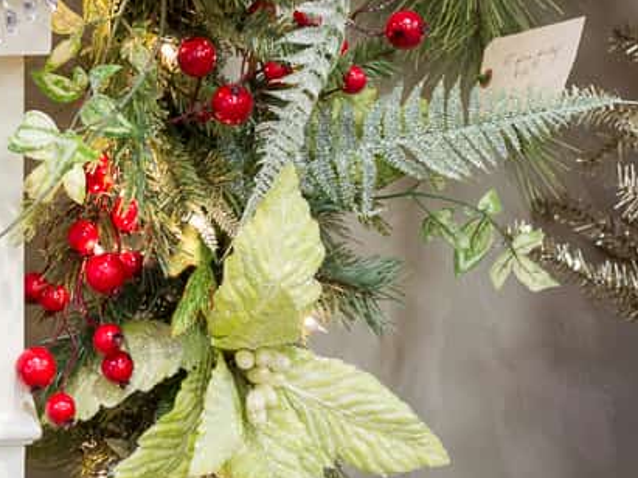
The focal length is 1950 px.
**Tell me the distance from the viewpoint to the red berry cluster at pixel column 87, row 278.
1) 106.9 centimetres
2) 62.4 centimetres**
1)

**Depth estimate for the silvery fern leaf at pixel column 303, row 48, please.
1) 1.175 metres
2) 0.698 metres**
1)

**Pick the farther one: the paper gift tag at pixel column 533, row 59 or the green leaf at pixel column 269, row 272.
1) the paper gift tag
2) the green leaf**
1)

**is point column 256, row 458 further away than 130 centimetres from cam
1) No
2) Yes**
1)

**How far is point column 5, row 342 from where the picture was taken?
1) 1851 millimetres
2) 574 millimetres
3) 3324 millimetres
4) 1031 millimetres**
4)

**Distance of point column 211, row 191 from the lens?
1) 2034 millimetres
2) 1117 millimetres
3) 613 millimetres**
2)

